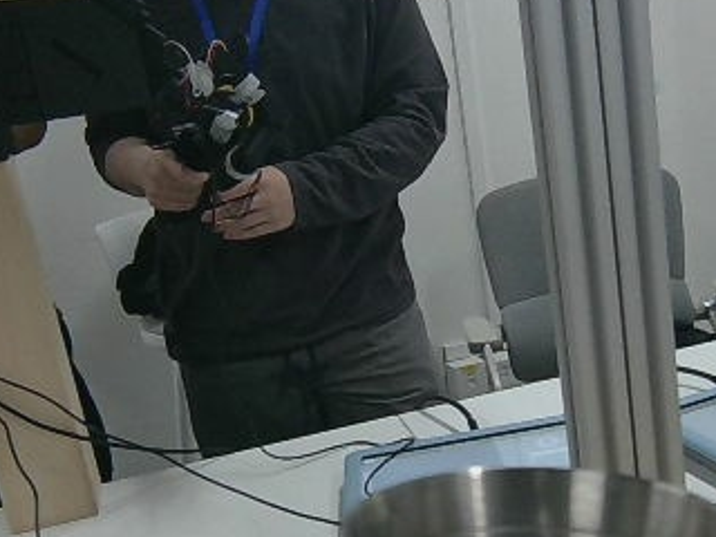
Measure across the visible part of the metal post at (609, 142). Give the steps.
Real span ≈ 6.5 cm
Edges: (538, 149), (657, 138)
Span in pixels = √((657 - 538)² + (149 - 138)²) = 120 px
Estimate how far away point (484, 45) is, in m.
2.51
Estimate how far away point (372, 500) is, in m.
0.19
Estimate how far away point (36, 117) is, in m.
1.04
